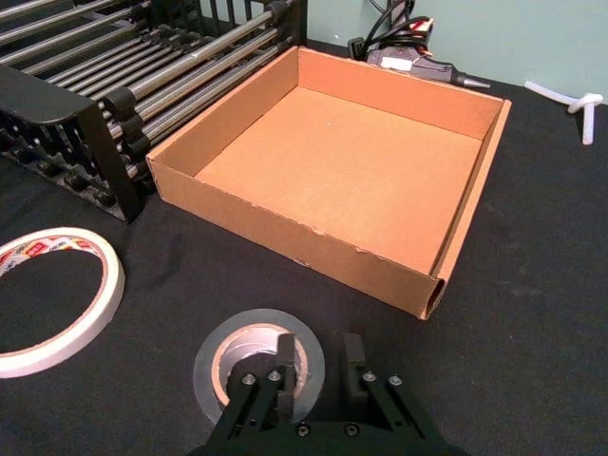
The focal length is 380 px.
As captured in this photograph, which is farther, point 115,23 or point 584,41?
point 115,23

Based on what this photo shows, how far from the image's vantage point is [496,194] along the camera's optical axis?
282 millimetres

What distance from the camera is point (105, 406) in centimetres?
18.0

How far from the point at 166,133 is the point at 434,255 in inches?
7.98

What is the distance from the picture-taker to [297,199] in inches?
10.76

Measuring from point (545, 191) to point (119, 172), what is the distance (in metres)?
0.305

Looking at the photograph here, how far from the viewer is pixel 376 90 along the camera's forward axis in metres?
0.346

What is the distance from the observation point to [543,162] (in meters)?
0.308

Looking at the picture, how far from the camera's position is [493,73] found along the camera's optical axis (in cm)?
39.7

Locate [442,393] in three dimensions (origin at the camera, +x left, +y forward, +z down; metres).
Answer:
(-0.068, 0.186, 0.080)

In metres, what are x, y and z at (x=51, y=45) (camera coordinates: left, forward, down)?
(0.243, 0.353, -0.180)

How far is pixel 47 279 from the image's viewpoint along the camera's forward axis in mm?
228

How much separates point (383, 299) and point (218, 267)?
103 mm

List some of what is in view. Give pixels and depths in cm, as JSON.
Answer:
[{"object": "silver tape", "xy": [211, 363], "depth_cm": 18.5}]

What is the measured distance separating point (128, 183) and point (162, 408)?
14.0 centimetres

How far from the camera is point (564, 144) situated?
325 millimetres

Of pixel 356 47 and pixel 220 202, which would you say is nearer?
pixel 220 202

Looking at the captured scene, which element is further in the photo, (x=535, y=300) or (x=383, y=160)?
(x=383, y=160)
